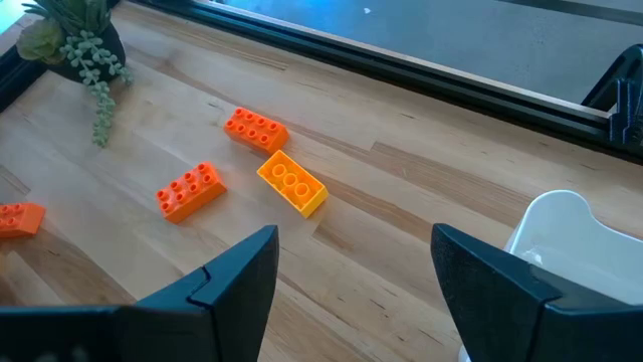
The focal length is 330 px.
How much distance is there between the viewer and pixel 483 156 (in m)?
0.30

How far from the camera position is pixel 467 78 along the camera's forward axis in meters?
0.33

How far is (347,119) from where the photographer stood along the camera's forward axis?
0.35 metres

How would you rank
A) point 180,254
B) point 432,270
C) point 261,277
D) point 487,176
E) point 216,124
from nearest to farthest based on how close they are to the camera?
point 261,277, point 432,270, point 487,176, point 180,254, point 216,124

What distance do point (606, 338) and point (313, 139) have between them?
314 millimetres

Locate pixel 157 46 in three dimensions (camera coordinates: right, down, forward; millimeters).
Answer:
(-247, -194, 466)

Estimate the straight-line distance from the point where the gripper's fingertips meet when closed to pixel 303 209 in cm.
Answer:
18.6

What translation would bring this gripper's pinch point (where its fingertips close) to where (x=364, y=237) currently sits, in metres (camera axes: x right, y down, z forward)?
(0.022, 0.032, 0.184)

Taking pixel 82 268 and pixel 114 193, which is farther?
pixel 114 193

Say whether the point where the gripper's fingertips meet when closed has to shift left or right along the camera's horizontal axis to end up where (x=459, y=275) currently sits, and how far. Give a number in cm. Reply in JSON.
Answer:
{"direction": "right", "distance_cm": 2.5}

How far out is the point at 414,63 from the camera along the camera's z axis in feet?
1.14

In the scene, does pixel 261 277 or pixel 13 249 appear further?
pixel 13 249

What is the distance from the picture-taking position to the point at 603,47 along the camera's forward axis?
0.33 metres

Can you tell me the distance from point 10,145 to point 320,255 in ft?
1.50

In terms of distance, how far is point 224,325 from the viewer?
0.210 ft

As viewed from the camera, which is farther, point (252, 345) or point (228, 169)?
point (228, 169)

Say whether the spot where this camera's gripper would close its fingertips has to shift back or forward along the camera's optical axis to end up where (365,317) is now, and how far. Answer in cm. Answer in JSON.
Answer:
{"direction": "forward", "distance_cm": 15.5}

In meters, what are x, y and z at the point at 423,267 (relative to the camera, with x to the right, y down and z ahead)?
(0.080, 0.072, 0.273)

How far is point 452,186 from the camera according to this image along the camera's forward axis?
0.978 feet

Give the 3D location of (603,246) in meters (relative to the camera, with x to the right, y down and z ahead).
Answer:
(0.182, 0.043, 0.213)

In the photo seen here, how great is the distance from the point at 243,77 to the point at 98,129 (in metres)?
0.19

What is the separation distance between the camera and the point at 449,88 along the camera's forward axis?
1.068ft

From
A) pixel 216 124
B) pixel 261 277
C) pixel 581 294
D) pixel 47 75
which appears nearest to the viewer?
pixel 581 294

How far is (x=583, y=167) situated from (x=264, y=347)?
0.31m

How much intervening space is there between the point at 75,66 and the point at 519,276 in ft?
1.68

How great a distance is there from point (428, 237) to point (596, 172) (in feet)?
0.50

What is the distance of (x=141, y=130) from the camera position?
40.0 cm
